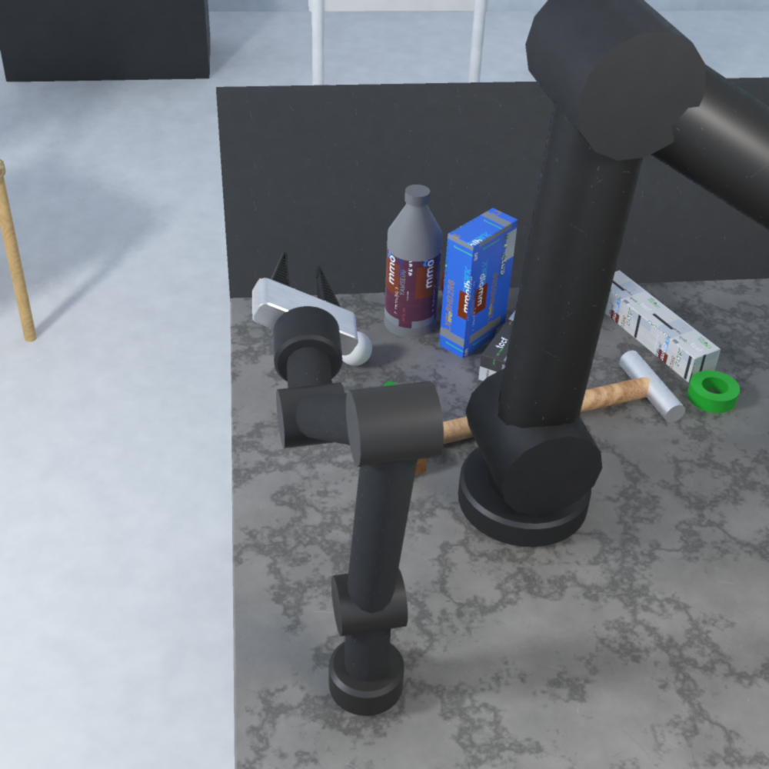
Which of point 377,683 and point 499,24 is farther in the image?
point 499,24

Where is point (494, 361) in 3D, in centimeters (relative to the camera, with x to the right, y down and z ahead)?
(13.3, -2.7, 136.7)

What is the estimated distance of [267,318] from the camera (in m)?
1.067

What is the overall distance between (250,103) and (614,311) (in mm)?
612

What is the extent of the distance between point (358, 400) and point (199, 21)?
3.224 metres

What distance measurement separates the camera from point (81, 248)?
2.986 meters

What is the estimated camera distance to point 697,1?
4411 mm

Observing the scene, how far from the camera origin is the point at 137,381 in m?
2.570

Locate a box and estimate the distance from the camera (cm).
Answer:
(660,328), 142.5 cm

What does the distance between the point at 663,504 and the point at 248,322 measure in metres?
0.576

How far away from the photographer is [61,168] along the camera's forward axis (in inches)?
130.33

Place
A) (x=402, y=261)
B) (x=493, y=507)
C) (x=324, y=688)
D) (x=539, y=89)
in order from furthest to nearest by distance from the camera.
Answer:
(x=539, y=89)
(x=402, y=261)
(x=493, y=507)
(x=324, y=688)

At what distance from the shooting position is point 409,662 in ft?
3.496

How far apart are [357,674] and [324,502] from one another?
260mm

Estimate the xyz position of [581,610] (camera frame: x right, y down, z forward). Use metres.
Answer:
(0.196, 0.224, 1.121)

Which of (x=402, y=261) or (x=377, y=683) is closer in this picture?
(x=377, y=683)

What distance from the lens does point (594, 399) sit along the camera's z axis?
1341 millimetres

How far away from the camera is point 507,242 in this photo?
1.377 m
